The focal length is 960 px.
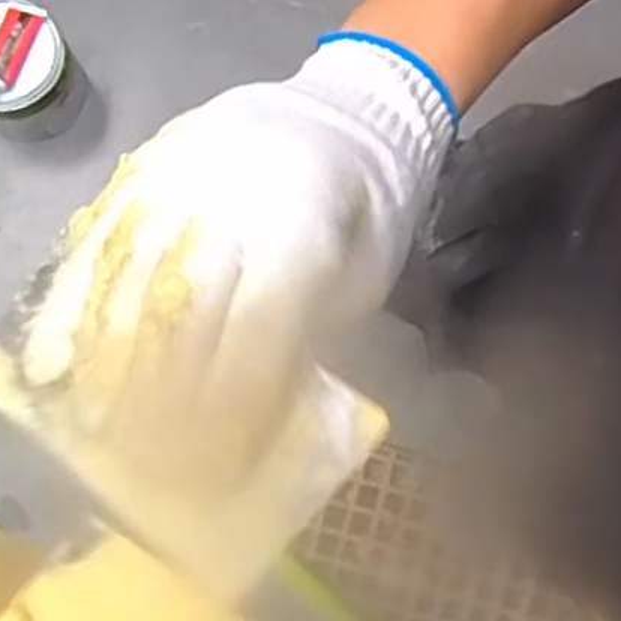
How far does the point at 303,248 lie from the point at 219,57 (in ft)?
4.219

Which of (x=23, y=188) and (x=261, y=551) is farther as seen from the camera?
(x=23, y=188)

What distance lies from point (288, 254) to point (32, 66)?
1.065m

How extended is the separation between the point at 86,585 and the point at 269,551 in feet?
0.174

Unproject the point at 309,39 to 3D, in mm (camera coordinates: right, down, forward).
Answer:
(-2, -437, 1513)

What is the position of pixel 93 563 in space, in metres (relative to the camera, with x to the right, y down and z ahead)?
(-0.063, 0.073, 0.294)

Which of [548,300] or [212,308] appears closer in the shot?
[212,308]

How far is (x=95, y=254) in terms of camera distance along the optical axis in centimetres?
30.8

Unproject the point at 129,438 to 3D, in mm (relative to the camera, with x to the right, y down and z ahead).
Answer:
(-55, 38, 301)

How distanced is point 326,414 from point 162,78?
127.3cm

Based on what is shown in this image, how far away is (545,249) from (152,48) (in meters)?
1.130

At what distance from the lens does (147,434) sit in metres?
0.298

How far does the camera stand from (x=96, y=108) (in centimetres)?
145.6

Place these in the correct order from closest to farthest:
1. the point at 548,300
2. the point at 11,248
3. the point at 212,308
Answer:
the point at 212,308 → the point at 548,300 → the point at 11,248

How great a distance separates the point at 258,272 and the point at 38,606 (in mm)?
111

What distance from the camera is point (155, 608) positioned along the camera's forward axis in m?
0.288

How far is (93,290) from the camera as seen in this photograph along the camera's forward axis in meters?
0.306

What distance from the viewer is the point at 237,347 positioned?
0.285m

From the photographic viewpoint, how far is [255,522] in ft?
0.969

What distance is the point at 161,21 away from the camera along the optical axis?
1.453 m

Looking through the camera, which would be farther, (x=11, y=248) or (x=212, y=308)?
(x=11, y=248)

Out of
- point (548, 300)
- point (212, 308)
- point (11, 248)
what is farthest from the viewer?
point (11, 248)

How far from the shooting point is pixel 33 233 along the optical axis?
4.664ft
